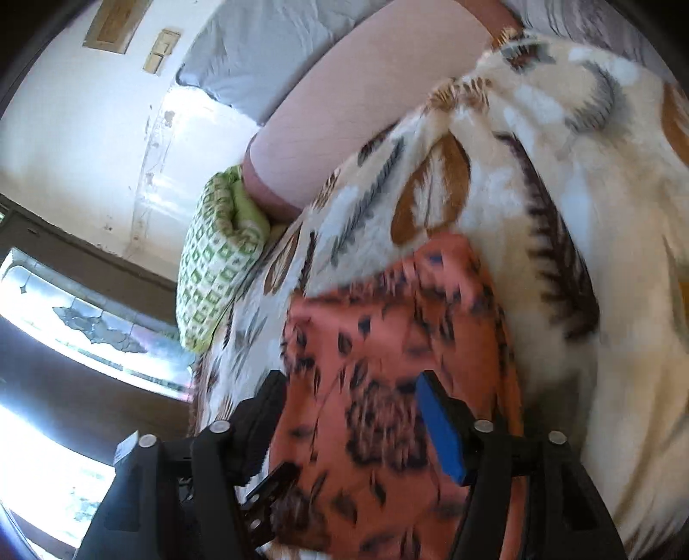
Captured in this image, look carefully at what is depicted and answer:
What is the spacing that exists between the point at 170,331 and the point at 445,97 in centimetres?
140.6

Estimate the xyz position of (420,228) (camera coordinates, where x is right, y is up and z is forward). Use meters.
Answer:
(0.078, 0.081, 0.275)

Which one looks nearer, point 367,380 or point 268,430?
point 268,430

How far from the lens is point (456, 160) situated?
25.8 cm

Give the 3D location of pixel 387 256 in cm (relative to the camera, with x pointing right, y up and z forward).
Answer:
(4.4, 5.4, 30.1)

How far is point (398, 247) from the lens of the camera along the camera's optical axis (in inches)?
11.50

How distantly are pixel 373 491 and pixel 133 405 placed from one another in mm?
1236

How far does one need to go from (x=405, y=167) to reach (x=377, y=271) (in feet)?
0.526

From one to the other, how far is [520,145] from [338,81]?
1.349 feet

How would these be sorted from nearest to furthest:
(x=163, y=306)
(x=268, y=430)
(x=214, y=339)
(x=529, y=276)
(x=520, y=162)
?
1. (x=268, y=430)
2. (x=529, y=276)
3. (x=520, y=162)
4. (x=214, y=339)
5. (x=163, y=306)

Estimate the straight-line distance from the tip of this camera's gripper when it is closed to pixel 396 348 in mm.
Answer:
56

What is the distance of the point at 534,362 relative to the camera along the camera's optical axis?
0.135 metres

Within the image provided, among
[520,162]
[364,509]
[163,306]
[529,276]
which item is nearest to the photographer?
[364,509]

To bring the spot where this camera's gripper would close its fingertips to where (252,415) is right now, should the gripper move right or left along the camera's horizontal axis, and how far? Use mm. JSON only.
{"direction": "left", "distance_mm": 35}

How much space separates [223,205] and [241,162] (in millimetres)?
292

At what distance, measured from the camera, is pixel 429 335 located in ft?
0.528

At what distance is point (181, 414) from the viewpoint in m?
0.973

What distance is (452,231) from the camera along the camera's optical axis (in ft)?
0.778

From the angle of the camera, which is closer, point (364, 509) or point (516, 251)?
point (364, 509)

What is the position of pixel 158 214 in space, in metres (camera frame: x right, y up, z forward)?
(-0.875, 0.407, 0.939)

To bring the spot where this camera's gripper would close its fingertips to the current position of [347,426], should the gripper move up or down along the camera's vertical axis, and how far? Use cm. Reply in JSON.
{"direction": "down", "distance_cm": 5.5}

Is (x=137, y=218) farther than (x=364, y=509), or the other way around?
(x=137, y=218)

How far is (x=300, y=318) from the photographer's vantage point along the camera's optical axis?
0.277 meters

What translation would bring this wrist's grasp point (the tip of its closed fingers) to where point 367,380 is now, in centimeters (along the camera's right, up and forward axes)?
(1.2, -2.0, 5.8)

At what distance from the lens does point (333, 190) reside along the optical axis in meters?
0.486

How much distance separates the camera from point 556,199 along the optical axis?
0.133 meters

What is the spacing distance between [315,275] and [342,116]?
33.9cm
